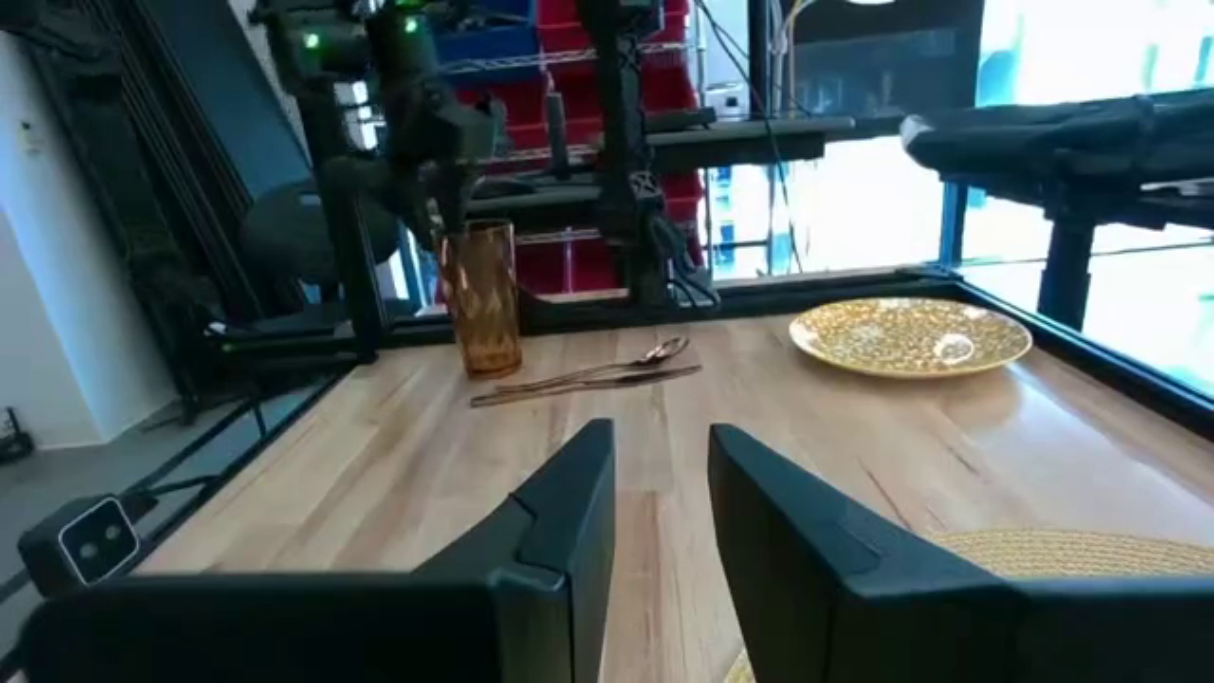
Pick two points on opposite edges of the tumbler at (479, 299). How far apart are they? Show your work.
Actual size ≈ 7.0 cm
Endpoints: (448, 302), (516, 297)
Size in the image = √((516 - 448)² + (302 - 297)²) = 68 px
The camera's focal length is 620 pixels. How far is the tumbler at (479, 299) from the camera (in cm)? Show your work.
Depth = focal length × actual size / size in the image = 620 × 7.0 / 68 = 63.8 cm
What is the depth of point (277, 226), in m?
1.930
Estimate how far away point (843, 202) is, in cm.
298.8
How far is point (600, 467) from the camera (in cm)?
8.4
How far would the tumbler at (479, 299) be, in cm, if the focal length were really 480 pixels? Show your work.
Depth = focal length × actual size / size in the image = 480 × 7.0 / 68 = 49.4 cm
